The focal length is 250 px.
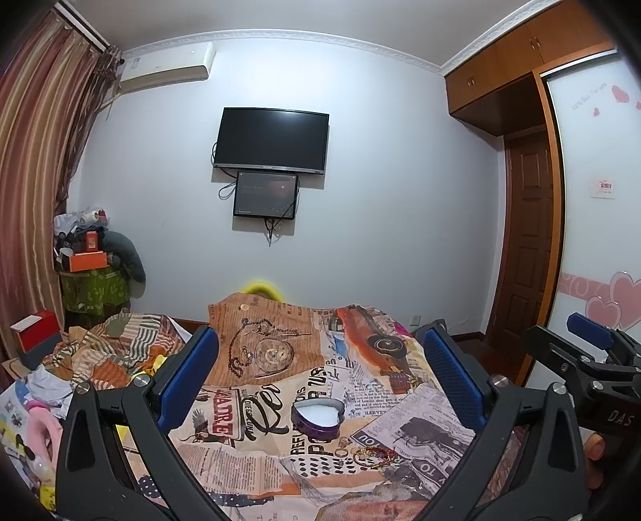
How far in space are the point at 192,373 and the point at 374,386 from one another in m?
0.54

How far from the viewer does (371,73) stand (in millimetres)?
1532

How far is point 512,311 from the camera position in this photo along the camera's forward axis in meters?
1.63

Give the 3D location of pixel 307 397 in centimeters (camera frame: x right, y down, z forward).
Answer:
(-2.7, 29.3, 45.7)

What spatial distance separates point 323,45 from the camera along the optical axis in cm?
143.7

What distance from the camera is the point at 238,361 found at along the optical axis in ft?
2.24

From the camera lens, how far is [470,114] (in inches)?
60.34

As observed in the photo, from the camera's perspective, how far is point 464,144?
174.1 cm

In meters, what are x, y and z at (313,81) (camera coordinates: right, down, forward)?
(-0.057, -1.305, 1.483)

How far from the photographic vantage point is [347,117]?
61.62 inches

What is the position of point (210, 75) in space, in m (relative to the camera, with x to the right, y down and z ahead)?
(-0.841, -1.382, 1.346)

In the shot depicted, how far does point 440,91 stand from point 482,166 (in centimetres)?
79.3

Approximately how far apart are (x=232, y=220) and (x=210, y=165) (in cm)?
42.0

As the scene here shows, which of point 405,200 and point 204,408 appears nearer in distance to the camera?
point 204,408

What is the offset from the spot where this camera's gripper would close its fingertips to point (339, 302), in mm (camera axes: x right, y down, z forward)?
(137, 285, 1620)

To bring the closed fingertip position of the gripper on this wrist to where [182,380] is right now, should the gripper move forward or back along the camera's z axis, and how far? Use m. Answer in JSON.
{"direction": "back", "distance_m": 0.056}

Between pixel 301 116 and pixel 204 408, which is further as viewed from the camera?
pixel 301 116

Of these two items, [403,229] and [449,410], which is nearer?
[449,410]

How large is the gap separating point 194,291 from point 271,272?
57.7 cm

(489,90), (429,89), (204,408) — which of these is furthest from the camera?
(429,89)

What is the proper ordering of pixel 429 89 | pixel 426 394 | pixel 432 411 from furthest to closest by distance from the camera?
pixel 429 89, pixel 426 394, pixel 432 411

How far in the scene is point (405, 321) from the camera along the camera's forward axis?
186.9 centimetres

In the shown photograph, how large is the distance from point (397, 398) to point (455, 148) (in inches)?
79.85

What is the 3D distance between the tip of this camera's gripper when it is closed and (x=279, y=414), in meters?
0.41

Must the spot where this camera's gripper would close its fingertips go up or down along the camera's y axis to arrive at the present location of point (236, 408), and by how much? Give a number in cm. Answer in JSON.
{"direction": "down", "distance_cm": 25.9}

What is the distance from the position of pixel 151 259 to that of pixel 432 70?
283.2cm

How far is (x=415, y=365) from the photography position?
763 mm
